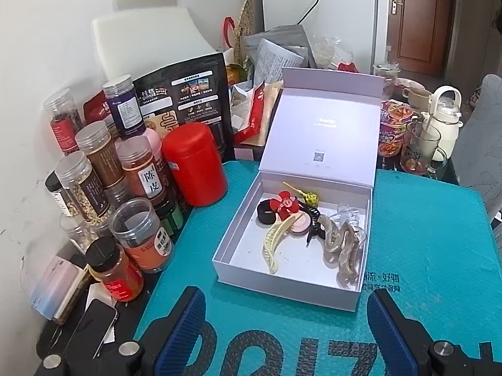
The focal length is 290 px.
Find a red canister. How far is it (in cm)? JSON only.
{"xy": [188, 148], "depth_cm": 47.8}
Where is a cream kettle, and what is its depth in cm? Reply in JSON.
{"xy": [443, 116], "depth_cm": 57.0}
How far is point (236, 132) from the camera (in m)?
0.621
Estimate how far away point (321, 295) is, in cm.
39.1
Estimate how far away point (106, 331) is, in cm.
37.8
